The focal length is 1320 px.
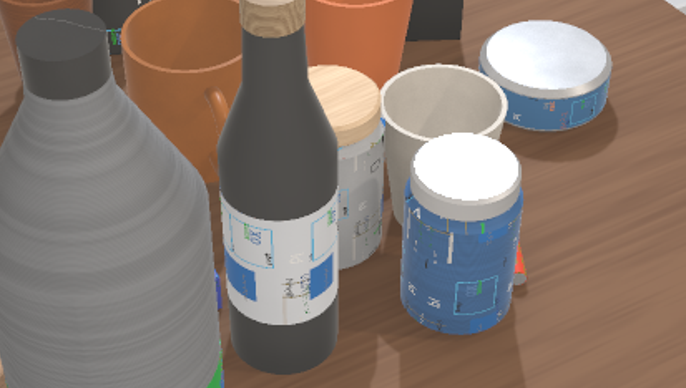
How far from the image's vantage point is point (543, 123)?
869 mm

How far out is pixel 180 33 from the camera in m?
0.86

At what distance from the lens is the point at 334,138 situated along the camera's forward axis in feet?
2.13

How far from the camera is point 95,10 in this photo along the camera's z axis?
911mm

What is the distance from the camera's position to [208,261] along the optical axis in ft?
1.59

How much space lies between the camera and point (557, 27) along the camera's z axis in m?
0.91

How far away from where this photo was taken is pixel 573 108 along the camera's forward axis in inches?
34.01

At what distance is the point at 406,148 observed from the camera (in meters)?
0.75

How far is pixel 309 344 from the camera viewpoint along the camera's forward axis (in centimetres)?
71.2
